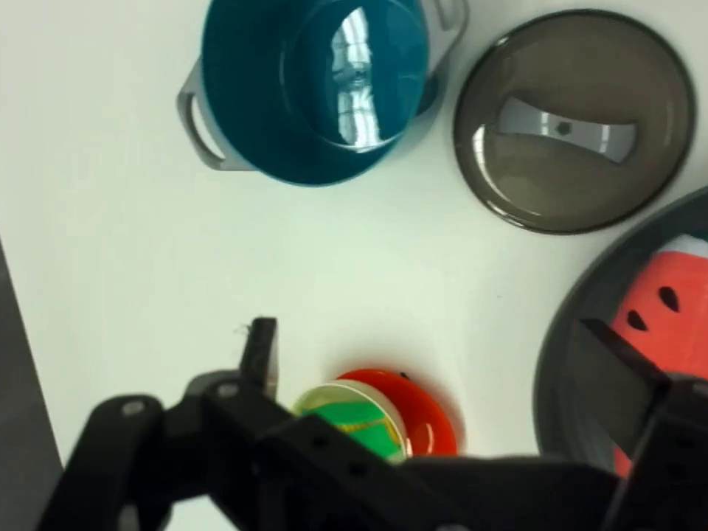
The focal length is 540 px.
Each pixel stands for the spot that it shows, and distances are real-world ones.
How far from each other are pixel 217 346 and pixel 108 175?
0.157 m

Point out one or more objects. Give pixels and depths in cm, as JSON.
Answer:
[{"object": "pale bowl", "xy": [313, 397], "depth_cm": 34.6}, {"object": "teal pot", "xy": [254, 73], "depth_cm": 30.4}, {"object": "red saucer", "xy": [428, 416], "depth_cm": 34.6}, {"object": "lid", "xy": [568, 130], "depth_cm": 27.9}]

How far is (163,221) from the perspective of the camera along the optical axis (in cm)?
39.9

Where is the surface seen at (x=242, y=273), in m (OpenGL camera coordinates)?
(-0.081, -0.006, -0.384)

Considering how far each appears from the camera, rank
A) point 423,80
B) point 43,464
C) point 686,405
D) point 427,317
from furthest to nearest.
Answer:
1. point 43,464
2. point 427,317
3. point 423,80
4. point 686,405

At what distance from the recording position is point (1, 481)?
968 mm

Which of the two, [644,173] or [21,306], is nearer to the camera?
[644,173]

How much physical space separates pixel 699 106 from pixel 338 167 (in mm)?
175

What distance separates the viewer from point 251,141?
28.4cm

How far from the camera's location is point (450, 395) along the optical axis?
0.349 metres

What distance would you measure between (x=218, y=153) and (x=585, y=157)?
0.622 feet

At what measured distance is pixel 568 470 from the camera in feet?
0.315

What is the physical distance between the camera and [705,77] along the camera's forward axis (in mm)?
265

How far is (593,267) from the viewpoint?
0.263 metres

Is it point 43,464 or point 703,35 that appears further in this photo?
point 43,464

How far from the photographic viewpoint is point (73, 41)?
1.266 feet

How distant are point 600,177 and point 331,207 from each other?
0.502 feet

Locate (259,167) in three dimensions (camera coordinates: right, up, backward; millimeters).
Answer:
(-47, 49, -266)
